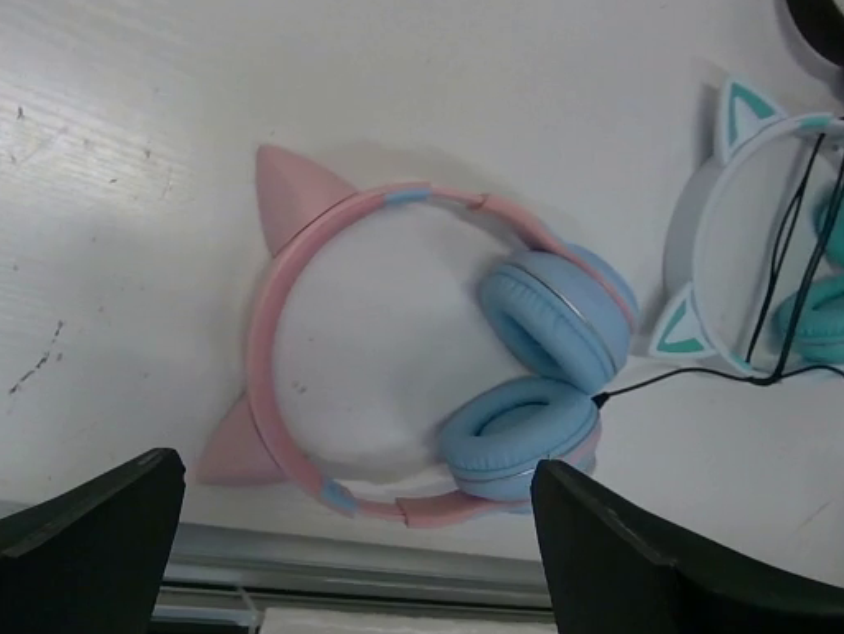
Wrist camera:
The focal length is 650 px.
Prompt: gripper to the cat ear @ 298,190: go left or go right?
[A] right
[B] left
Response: [B]

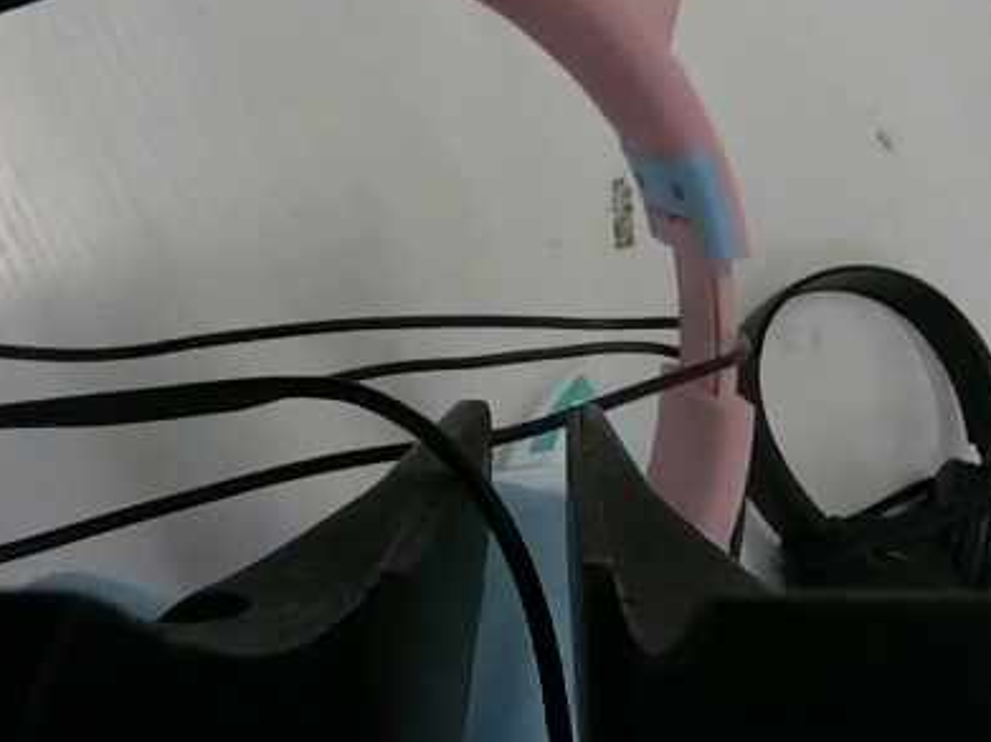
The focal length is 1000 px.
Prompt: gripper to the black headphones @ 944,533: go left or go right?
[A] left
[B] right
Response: [B]

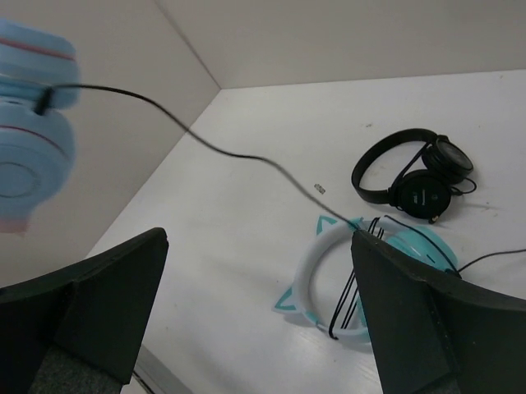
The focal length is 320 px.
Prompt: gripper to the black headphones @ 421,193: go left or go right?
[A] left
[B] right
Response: [B]

